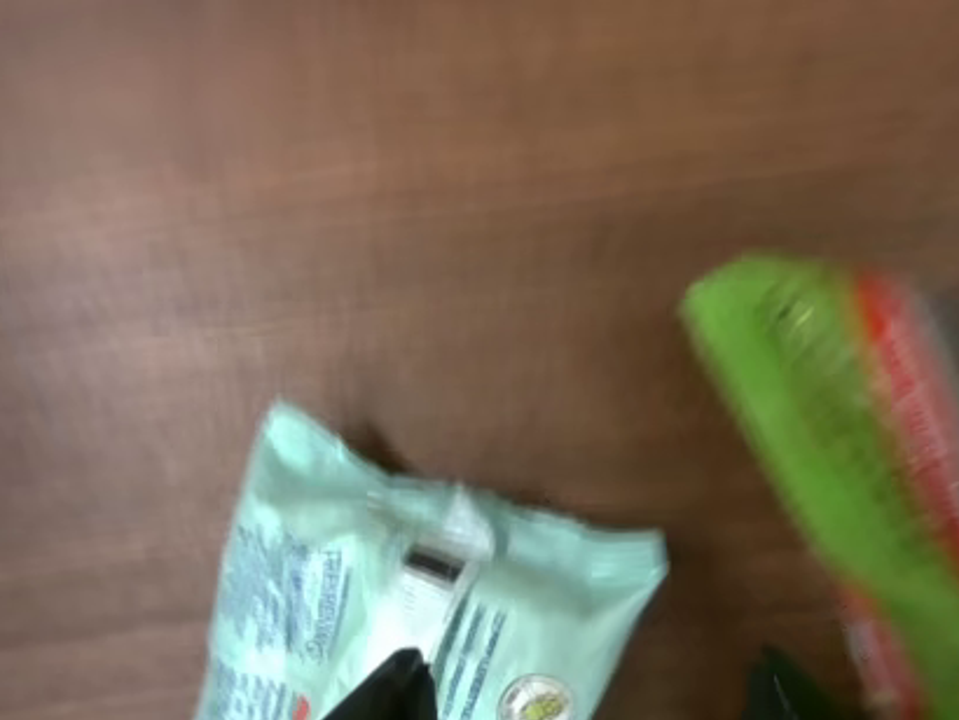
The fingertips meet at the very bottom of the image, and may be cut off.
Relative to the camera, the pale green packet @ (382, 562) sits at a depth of 132 millimeters.
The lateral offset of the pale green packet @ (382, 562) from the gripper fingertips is 36 millimeters left.
